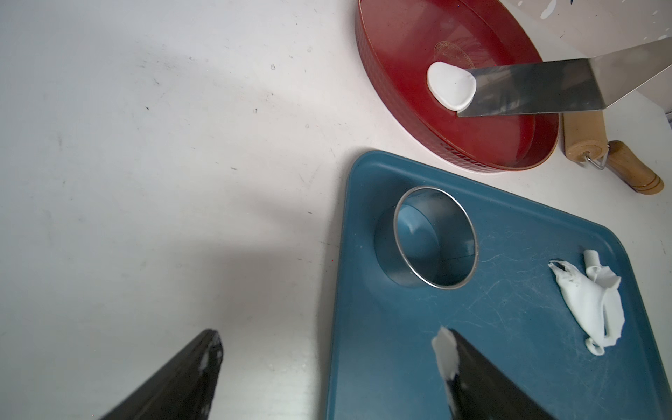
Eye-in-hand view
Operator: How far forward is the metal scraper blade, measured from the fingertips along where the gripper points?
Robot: 9.0 inches
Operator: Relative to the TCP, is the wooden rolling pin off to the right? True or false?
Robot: true
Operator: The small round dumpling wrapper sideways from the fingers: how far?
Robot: right: 5.6 inches
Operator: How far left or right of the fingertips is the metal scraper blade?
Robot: right: 8.7 inches
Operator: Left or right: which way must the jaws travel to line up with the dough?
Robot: right
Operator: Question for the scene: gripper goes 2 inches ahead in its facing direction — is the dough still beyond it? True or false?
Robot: true
